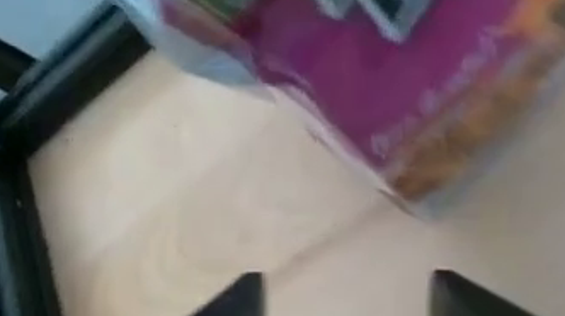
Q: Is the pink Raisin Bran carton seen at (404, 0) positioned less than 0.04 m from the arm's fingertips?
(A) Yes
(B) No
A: B
